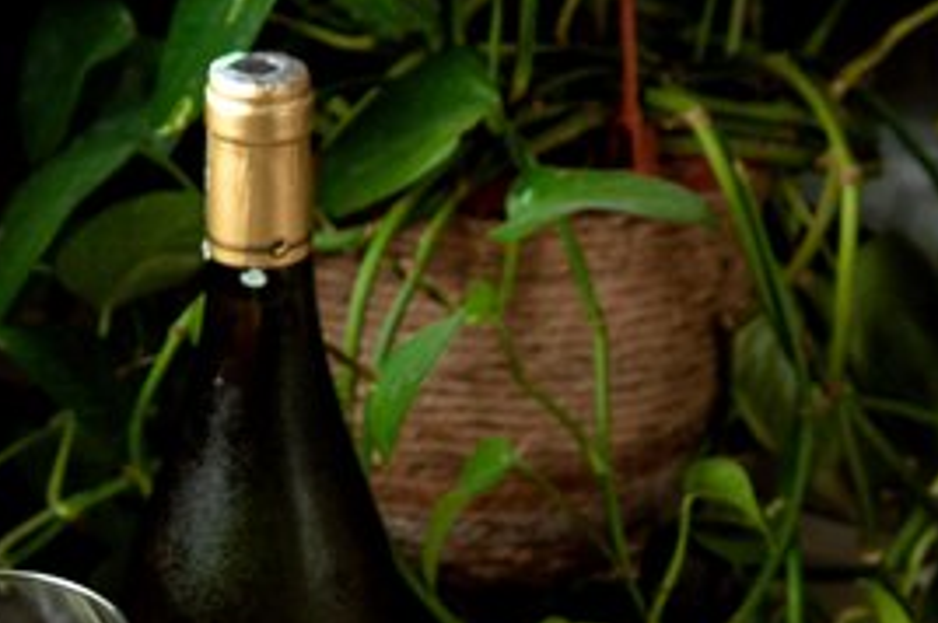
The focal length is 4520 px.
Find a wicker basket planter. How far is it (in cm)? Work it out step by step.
Location: (554, 383)
Endpoints: (393, 530), (726, 232)
Apparent span = √((726 - 393)² + (530 - 232)²) = 447 px
Actual span ≈ 14.2 cm
Depth = focal length · actual span / apparent span = 4520 · 14.2 / 447 = 143.6 cm
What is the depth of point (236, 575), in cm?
129.3
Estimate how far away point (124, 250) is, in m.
1.387
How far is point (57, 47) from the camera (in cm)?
142.1
